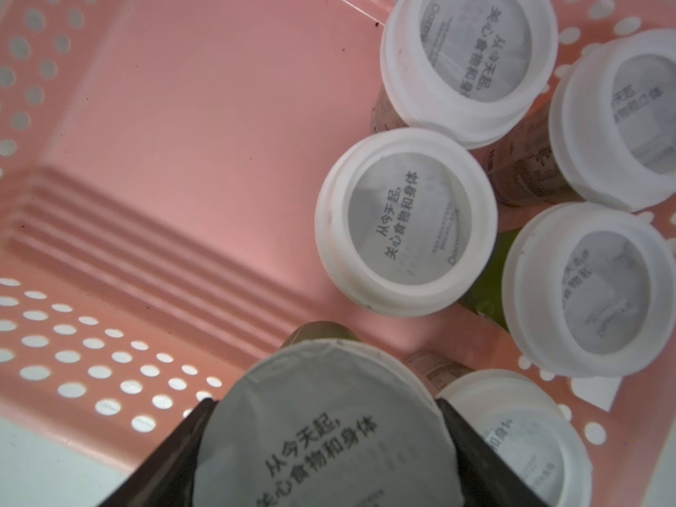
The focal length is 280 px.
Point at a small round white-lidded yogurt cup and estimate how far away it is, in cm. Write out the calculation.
Pixel: (407, 203)
Endpoints: (354, 300), (456, 143)
Size in the image = sqrt((456 - 354)**2 + (300 - 143)**2) = 187 px
True size ~ 6.9 cm
Depth = focal length * true size / size in the image = 280 * 6.9 / 187 = 10.3 cm
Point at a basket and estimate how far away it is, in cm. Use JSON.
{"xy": [128, 138], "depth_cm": 17.5}
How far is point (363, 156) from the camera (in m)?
0.108
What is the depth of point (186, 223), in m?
0.178
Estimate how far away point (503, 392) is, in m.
0.116
